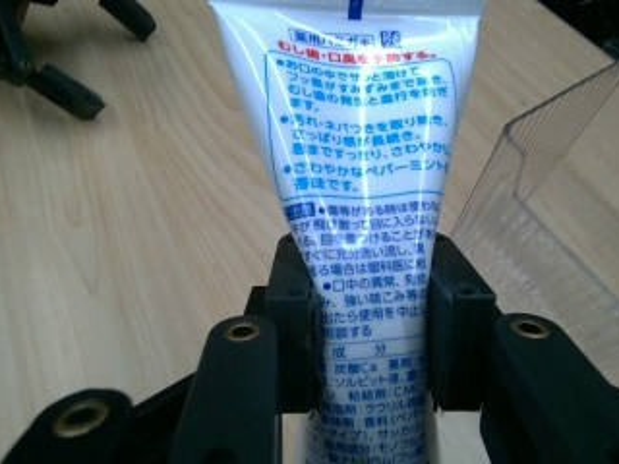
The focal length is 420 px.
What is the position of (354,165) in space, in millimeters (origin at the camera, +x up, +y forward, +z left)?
(14, 85, -9)

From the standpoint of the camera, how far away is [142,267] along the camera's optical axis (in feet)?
0.803

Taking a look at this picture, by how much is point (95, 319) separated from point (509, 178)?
8.54 inches

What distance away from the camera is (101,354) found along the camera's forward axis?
218 mm

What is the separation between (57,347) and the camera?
21.9 centimetres

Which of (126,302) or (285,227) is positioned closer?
(126,302)

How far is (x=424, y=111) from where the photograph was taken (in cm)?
8.6

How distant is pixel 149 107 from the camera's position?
310mm

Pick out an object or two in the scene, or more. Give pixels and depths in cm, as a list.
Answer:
- bin [616, 194]: 28.0 cm
- white tube [358, 194]: 8.5 cm

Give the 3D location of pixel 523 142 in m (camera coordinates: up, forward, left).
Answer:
(0.041, 0.188, -0.098)

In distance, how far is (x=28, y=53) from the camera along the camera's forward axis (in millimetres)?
263

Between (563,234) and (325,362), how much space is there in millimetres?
254

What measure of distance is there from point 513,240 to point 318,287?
13.4 cm

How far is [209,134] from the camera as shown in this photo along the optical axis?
11.83 inches

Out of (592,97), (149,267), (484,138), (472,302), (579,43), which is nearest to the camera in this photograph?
(472,302)

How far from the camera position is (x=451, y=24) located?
0.289 feet

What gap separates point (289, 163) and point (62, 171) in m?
0.247
